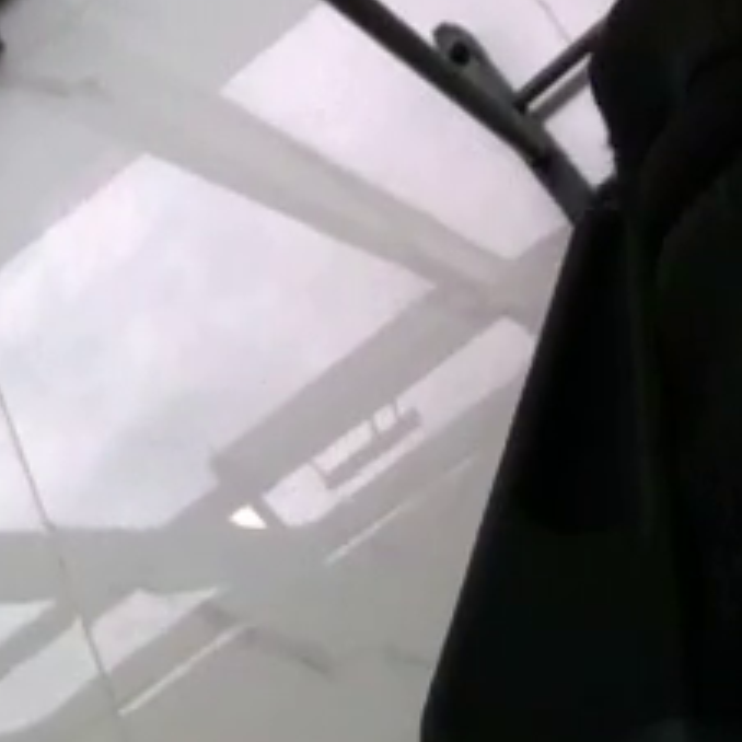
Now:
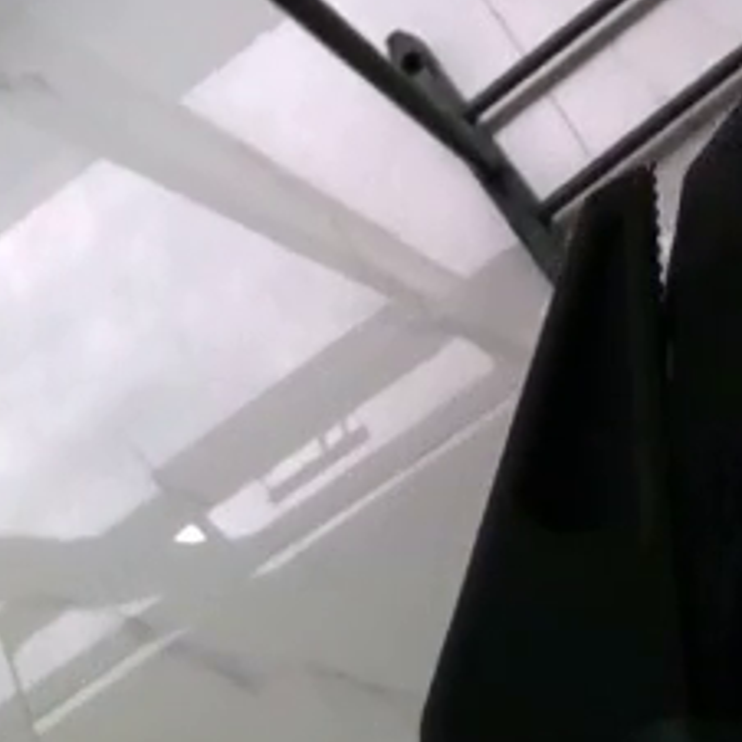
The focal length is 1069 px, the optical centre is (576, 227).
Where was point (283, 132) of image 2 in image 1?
[333, 125]
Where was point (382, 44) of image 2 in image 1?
[430, 36]
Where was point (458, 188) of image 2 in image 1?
[506, 173]
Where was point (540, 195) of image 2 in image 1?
[590, 180]
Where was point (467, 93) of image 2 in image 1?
[516, 82]
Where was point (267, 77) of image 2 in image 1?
[314, 71]
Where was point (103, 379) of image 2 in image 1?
[167, 373]
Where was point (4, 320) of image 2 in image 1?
[69, 318]
